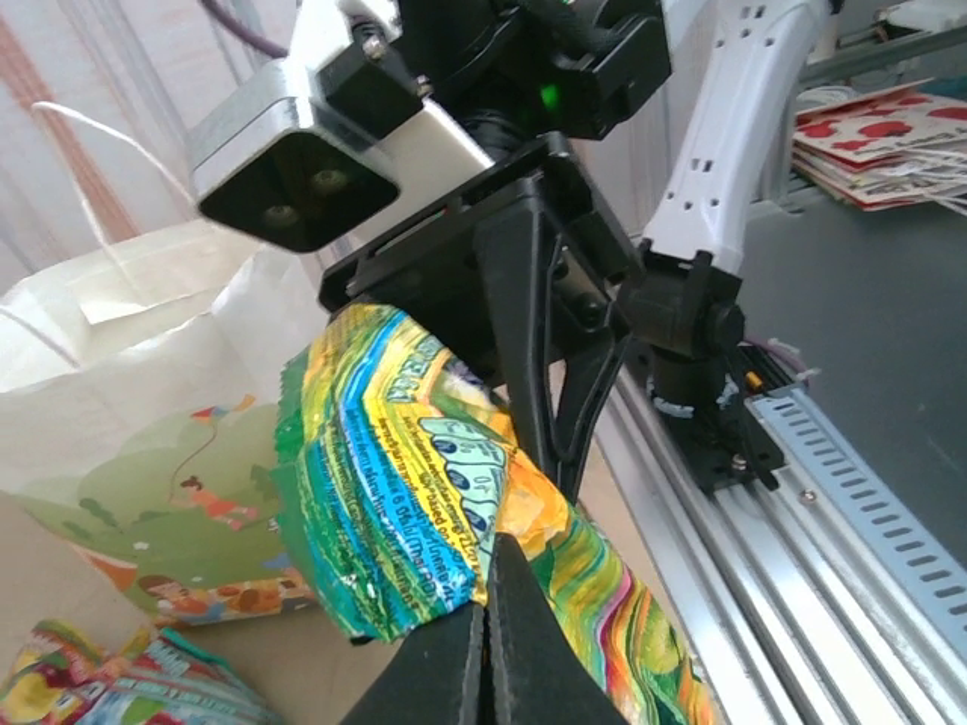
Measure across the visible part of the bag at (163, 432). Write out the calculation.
Physical size ≈ 28.1 cm
Edges: (163, 230), (163, 621)
Size in pixels = 621 - 230 = 391 px
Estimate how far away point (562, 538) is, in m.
0.11
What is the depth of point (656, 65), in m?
0.26
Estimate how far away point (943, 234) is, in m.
0.63
